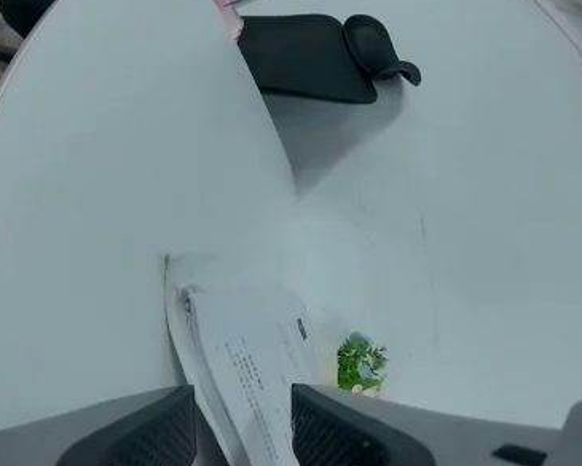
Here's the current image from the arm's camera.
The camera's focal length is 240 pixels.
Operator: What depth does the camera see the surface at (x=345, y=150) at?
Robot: ~68.1 centimeters
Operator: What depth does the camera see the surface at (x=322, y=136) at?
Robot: ~70.7 centimeters
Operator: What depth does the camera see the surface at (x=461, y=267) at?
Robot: ~54.2 centimeters
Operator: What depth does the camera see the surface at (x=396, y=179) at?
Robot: ~63.1 centimeters
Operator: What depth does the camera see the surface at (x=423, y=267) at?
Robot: ~56.1 centimeters
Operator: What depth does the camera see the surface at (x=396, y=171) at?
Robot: ~63.6 centimeters
